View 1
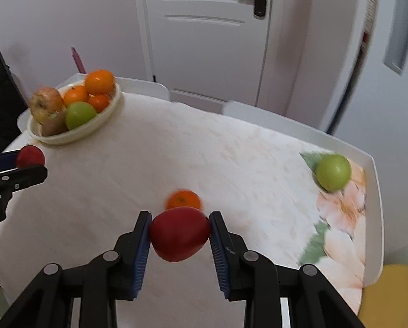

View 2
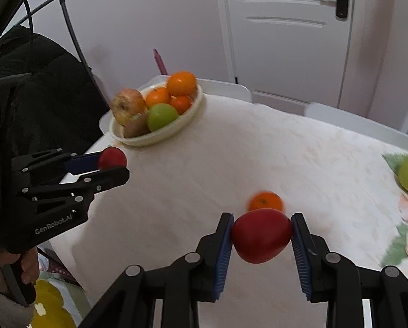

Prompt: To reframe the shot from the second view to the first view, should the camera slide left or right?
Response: right

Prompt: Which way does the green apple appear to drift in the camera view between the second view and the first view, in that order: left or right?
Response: left

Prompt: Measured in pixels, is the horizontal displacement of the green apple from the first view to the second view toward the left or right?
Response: right

